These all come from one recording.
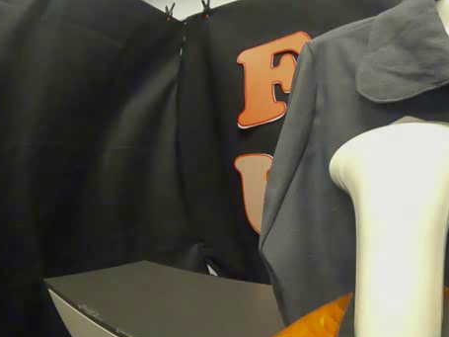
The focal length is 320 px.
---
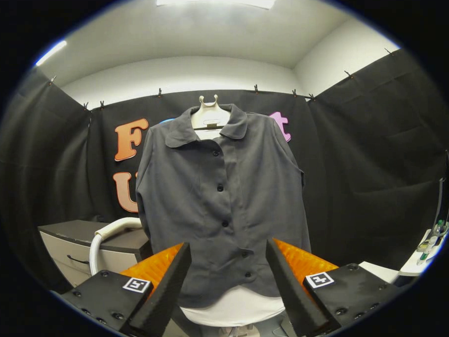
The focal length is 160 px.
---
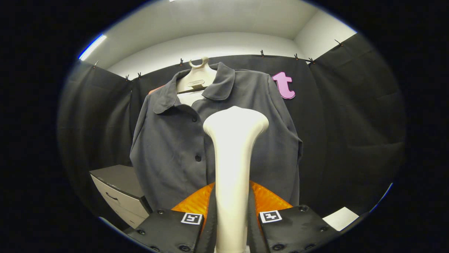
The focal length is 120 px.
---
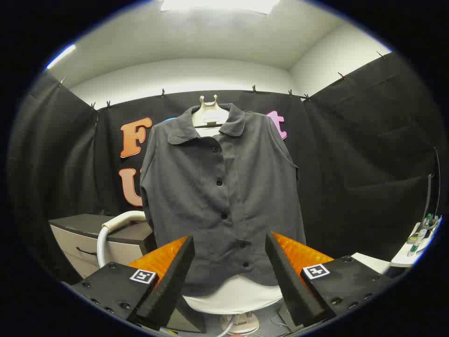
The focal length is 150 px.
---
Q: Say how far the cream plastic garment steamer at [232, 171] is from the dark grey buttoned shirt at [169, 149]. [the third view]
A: ~0.227 m
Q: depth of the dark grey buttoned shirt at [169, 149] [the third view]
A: ~0.280 m
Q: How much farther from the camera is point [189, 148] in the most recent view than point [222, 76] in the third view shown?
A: 0.136 m
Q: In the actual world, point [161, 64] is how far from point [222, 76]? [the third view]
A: ~1.317 m
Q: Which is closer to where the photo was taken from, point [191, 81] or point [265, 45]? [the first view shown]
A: Point [265, 45]
